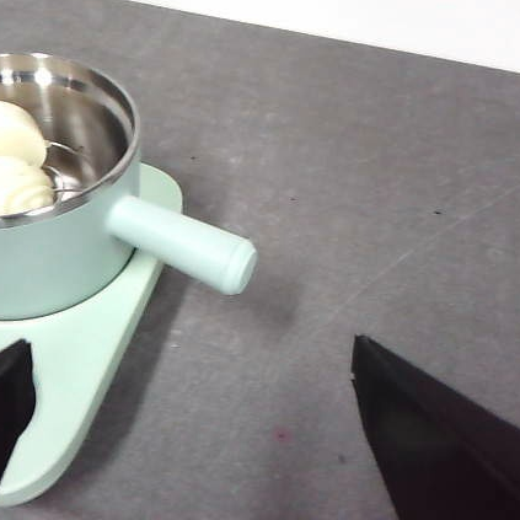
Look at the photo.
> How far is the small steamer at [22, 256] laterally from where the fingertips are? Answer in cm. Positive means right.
-8.9
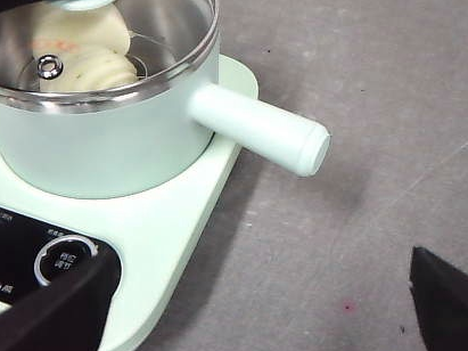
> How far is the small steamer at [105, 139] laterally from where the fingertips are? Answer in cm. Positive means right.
-8.7
